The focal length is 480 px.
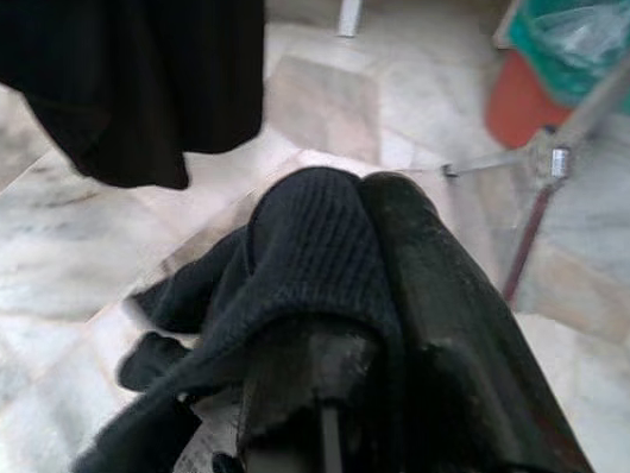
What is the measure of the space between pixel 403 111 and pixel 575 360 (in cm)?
57.7

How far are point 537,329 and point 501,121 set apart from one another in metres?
0.417

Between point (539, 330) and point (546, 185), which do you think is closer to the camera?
point (546, 185)

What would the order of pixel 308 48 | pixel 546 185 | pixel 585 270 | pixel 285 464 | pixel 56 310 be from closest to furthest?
pixel 285 464, pixel 546 185, pixel 56 310, pixel 585 270, pixel 308 48

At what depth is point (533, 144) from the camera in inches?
24.72

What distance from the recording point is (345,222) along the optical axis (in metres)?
0.067

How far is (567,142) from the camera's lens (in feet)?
1.868

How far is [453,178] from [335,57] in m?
0.398

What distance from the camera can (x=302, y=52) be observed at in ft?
3.609

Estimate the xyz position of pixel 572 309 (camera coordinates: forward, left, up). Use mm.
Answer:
(868, -449, -127)

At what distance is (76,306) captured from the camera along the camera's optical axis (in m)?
0.774

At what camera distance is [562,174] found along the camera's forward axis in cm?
58.5

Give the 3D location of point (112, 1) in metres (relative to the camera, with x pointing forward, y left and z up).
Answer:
(0.389, 0.171, 0.199)

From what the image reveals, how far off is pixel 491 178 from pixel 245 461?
3.249ft

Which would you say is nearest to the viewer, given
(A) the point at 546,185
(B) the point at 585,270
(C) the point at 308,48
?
(A) the point at 546,185

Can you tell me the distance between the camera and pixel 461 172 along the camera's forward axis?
0.951 metres

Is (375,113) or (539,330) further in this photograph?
(375,113)

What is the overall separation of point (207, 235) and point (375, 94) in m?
0.494

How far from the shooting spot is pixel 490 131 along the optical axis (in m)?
1.033

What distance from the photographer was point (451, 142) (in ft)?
3.326

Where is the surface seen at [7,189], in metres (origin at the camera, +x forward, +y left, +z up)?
(0.858, 0.572, 0.087)

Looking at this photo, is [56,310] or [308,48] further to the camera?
[308,48]

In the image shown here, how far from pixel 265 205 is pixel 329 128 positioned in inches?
37.28
